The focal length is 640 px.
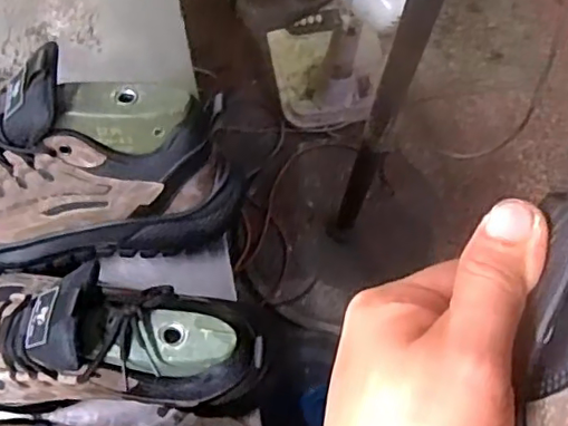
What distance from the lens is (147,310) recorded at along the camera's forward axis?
431mm

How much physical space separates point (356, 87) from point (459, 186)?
32.8 cm

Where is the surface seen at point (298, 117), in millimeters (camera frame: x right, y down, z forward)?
(31, -214, 1438)

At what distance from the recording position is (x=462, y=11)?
1.65m

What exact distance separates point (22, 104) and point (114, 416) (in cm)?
28.0

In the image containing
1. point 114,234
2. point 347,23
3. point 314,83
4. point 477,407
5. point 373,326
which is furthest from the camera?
point 314,83

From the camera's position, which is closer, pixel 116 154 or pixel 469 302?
pixel 469 302

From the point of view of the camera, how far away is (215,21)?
1539 mm

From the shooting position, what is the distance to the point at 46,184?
0.50 m

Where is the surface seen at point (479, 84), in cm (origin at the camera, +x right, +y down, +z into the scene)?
(45.9, -30.4, 155.1)

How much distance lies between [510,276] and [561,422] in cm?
4.6

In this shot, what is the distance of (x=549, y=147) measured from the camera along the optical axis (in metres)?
1.50

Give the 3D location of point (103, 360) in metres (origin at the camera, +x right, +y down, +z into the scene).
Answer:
(-0.124, 0.101, 0.427)

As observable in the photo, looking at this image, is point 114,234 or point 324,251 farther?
point 324,251

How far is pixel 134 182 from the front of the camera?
0.50 m

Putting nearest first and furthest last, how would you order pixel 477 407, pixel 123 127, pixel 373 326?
pixel 477 407 < pixel 373 326 < pixel 123 127

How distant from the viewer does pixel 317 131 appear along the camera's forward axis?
1470 millimetres

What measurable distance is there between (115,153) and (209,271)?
0.16 m

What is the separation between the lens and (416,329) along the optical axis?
209 mm

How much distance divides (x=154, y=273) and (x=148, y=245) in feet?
0.15

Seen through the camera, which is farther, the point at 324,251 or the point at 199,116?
the point at 324,251

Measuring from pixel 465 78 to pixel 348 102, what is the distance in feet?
1.03

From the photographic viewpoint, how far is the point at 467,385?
18.8 centimetres
